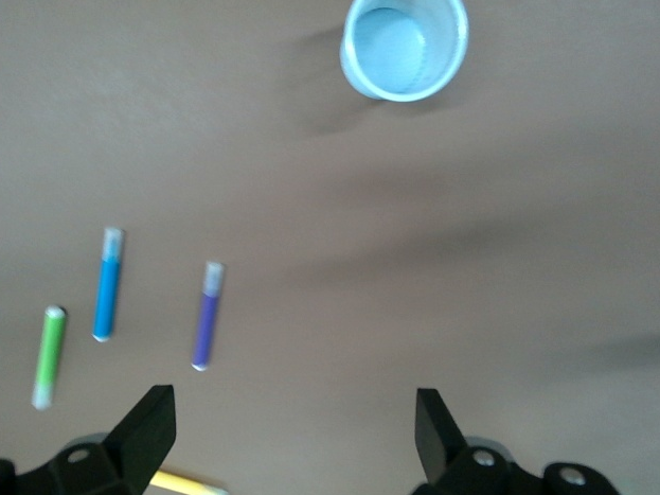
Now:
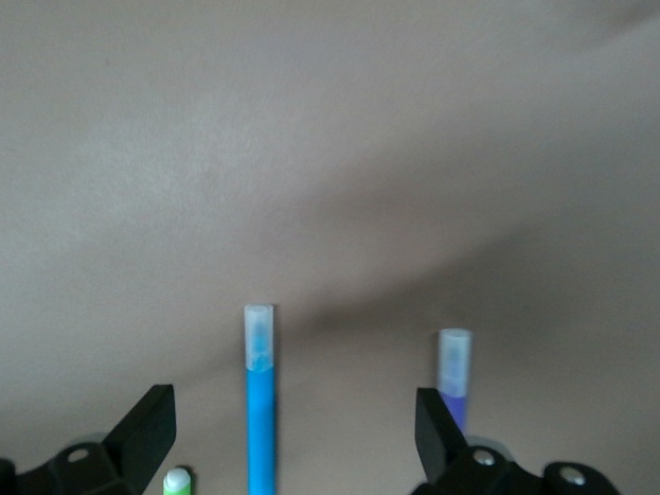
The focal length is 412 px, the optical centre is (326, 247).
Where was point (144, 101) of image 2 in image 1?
[67, 108]
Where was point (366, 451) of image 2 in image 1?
[164, 317]
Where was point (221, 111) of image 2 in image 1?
[109, 124]
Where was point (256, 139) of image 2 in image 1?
[126, 143]
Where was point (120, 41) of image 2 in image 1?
[57, 73]
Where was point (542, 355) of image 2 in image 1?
[261, 285]
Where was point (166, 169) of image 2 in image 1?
[75, 146]
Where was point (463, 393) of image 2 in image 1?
[215, 295]
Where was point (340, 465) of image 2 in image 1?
[149, 322]
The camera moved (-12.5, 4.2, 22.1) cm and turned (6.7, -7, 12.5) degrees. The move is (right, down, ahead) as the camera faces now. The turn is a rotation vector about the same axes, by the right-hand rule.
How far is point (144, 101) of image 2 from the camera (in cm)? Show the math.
Same point in image 1: (67, 108)
Lens distortion: small
Without the rotation = (67, 108) rotated by (-6.7, 7, -12.5) degrees = (121, 215)
Shift in y = 215 - 101 = 114 px
Pixels from centre = 215 - 247 = -32 px
Depth = (focal length * move down - pixels from centre * move ahead) / shift = (412 * 4.2 - (-32) * 22.1) / 114 = (1730.4 - (-707.2)) / 114 = 2437.6 / 114 = 21.4 cm
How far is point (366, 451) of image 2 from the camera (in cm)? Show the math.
Same point in image 1: (164, 317)
Lens distortion: small
Without the rotation = (164, 317) rotated by (-6.7, 7, -12.5) degrees = (239, 392)
Shift in x = 239 - 366 = -127 px
Pixels from centre = 239 - 326 = -87 px
Depth = (focal length * move right - pixels from centre * move ahead) / shift = (412 * (-12.5) - (-87) * 22.1) / (-127) = (-5150 - (-1922.7)) / (-127) = -3227.3 / (-127) = 25.4 cm
